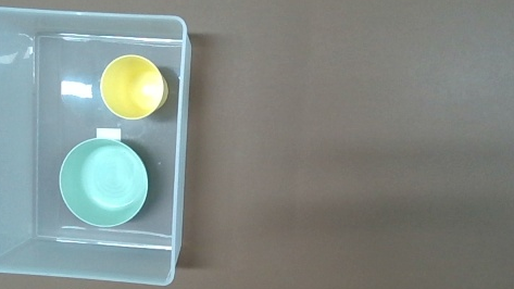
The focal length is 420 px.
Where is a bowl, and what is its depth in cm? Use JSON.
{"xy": [104, 181], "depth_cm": 60.4}
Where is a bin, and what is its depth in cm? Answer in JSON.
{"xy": [7, 143], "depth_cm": 54.7}
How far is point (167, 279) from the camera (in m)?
0.518
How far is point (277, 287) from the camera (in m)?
0.614
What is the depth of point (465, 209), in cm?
59.1
